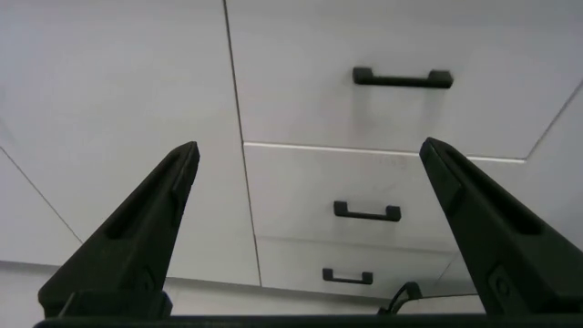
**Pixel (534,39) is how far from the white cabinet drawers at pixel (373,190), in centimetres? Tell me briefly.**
Estimated: 25.1 centimetres.

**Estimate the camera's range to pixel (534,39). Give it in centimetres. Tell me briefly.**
29.3 centimetres from the camera.

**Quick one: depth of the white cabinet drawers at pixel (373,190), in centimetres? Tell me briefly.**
Approximately 44.6 centimetres.

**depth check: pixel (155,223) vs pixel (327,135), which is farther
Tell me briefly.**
Pixel (327,135) is the more distant one.

